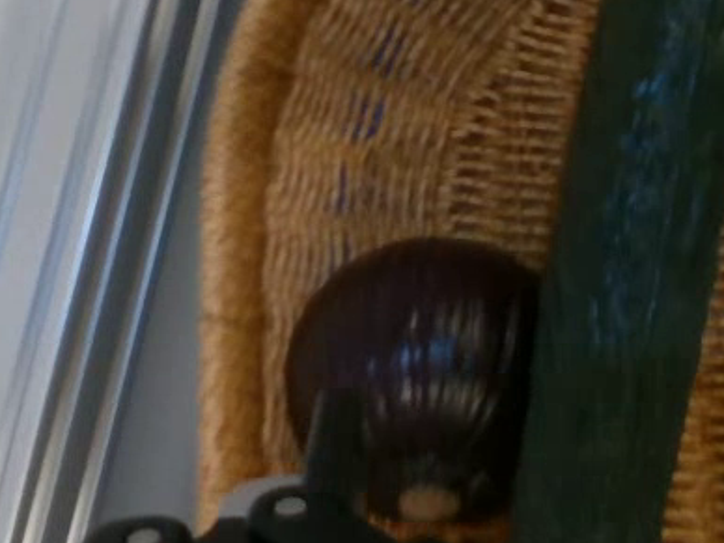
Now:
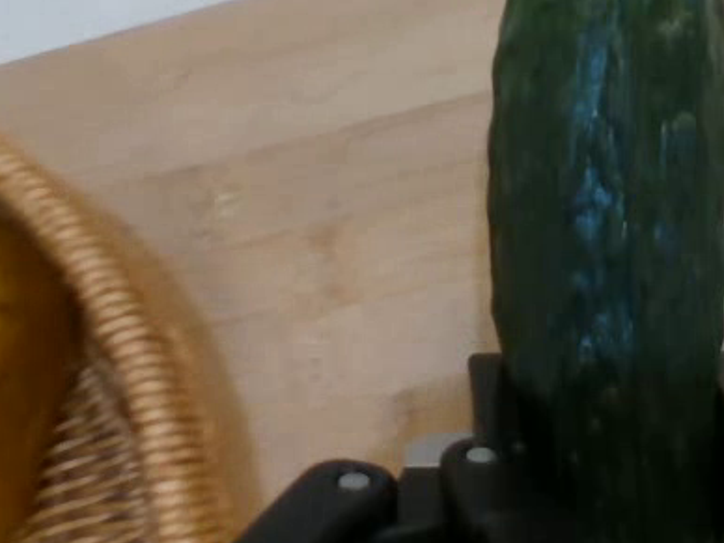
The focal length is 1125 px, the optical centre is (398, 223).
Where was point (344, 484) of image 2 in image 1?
on the gripper
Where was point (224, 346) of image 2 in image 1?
out of view
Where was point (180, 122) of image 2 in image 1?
out of view
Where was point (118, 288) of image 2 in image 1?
out of view
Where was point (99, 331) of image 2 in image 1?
out of view
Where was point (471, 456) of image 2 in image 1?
on the gripper
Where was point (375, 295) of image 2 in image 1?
out of view
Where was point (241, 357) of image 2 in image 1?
out of view
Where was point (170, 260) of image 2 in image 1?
out of view
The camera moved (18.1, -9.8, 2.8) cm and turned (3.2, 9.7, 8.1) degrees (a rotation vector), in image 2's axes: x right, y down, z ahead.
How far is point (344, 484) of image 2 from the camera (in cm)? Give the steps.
Same point in image 1: it moves with the camera, so can't triangulate
Estimated depth ≈ 13.4 cm
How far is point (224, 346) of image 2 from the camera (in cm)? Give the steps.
Same point in image 1: out of view, so can't triangulate
Estimated depth ≈ 30.3 cm
